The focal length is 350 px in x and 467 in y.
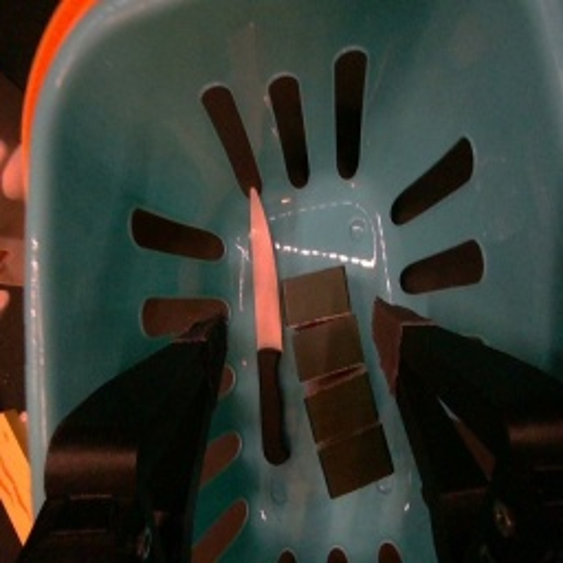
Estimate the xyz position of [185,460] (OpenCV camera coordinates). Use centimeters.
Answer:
(-3.1, 4.3, 10.8)

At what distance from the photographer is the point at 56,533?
0.066 m

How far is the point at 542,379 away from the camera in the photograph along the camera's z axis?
0.080m

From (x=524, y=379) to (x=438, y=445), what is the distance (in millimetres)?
36

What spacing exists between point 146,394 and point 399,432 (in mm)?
173

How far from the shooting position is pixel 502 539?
0.242ft

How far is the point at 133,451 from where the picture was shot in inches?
2.77

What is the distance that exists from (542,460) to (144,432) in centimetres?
8.3

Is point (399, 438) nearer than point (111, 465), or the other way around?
point (111, 465)

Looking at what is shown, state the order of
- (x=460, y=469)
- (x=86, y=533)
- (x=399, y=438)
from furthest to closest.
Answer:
(x=399, y=438)
(x=460, y=469)
(x=86, y=533)

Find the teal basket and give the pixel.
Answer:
(333, 133)

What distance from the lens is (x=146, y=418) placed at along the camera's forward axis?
0.076 meters

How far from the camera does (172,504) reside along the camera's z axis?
101mm

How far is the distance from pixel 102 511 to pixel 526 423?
8.8cm

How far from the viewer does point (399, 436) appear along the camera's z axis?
213mm

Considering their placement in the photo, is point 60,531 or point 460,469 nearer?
point 60,531

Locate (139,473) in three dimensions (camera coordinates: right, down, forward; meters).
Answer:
(-0.030, 0.030, 0.071)

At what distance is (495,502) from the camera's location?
7.6cm
